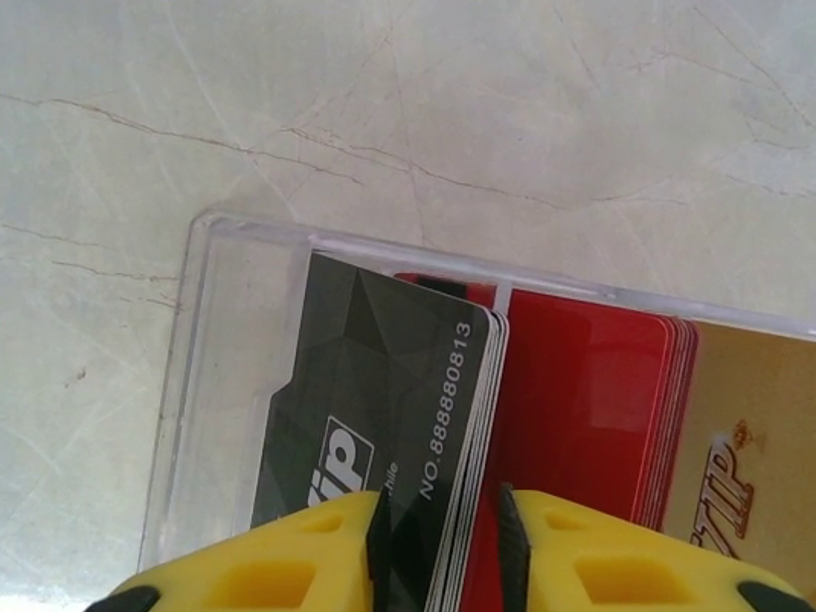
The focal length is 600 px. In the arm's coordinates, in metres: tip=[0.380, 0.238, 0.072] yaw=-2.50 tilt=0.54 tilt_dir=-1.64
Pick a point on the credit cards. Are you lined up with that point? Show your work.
Credit cards: at (565, 403)
Spot straight below the gripper: (444, 522)
Offset right in the image ≈ 0.021 m
Offset up in the image ≈ 0.018 m
Image right, in the arm's axes = (cos(yaw), sin(yaw)) = (cos(-2.50), sin(-2.50)) = (-0.801, -0.598)
Image up, in the arm's axes = (-sin(yaw), cos(yaw)) = (0.598, -0.801)
Move = offset right × image right + offset up × image up = 0.021 × (-0.801, -0.598) + 0.018 × (0.598, -0.801) = (-0.006, -0.027) m
Goal = tip + move = (0.380, 0.238) + (-0.006, -0.027) = (0.374, 0.211) m
Length of the move = √((-0.006)² + (-0.027)²) = 0.028 m
Lined up (within 0.02 m)? 0.028 ≥ 0.02, so no
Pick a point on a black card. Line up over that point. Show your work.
Black card: at (368, 388)
Spot straight below the gripper: (444, 522)
Offset right in the image ≈ -0.009 m
Offset up in the image ≈ 0.020 m
Image right, in the arm's axes = (cos(yaw), sin(yaw)) = (cos(-2.50), sin(-2.50)) = (-0.801, -0.598)
Image up, in the arm's axes = (-sin(yaw), cos(yaw)) = (0.598, -0.801)
Move = offset right × image right + offset up × image up = -0.009 × (-0.801, -0.598) + 0.020 × (0.598, -0.801) = (0.019, -0.011) m
Goal = tip + move = (0.380, 0.238) + (0.019, -0.011) = (0.399, 0.227) m
Length of the move = √(0.019² + (-0.011)²) = 0.022 m
Lined up to begin with (within 0.02 m)? 0.022 ≥ 0.02, so no
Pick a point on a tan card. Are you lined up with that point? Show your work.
Tan card: at (809, 449)
Spot straight below the gripper: (444, 522)
Offset right in the image ≈ 0.059 m
Offset up in the image ≈ 0.010 m
Image right, in the arm's axes = (cos(yaw), sin(yaw)) = (cos(-2.50), sin(-2.50)) = (-0.801, -0.598)
Image up, in the arm's axes = (-sin(yaw), cos(yaw)) = (0.598, -0.801)
Move = offset right × image right + offset up × image up = 0.059 × (-0.801, -0.598) + 0.010 × (0.598, -0.801) = (-0.041, -0.043) m
Goal = tip + move = (0.380, 0.238) + (-0.041, -0.043) = (0.339, 0.195) m
Length of the move = √((-0.041)² + (-0.043)²) = 0.059 m
Lined up (within 0.02 m)? 0.059 ≥ 0.02, so no
